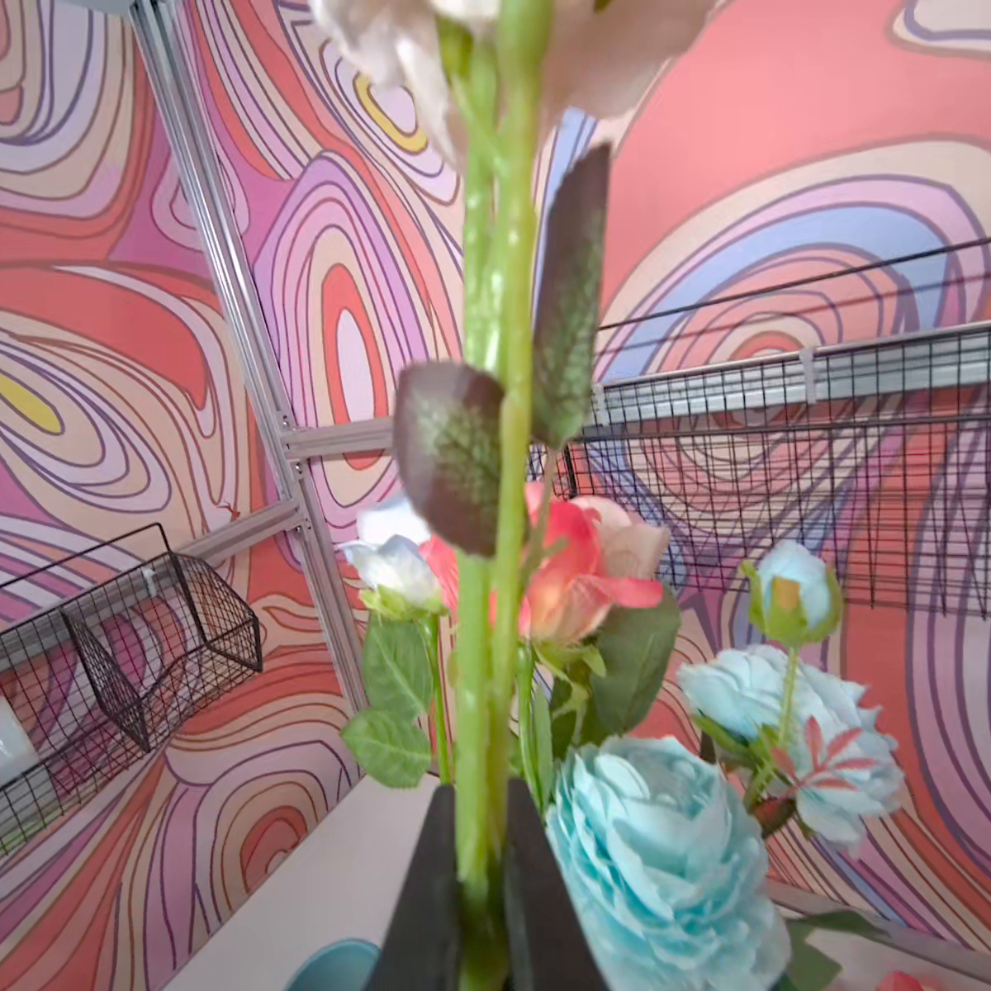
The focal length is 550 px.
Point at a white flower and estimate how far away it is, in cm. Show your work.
Location: (391, 531)
Opposite edges: (373, 509), (412, 610)
Span in the image = sqrt((412 - 373)**2 + (610 - 509)**2) = 108 px
Physical span ~ 4.7 cm
Distance = focal length * physical span / span in the image = 550 * 4.7 / 108 = 23.9 cm
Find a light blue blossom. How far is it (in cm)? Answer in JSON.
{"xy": [656, 841], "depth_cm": 15.5}
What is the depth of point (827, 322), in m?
0.396
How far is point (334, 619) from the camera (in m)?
0.823
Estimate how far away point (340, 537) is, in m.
0.793
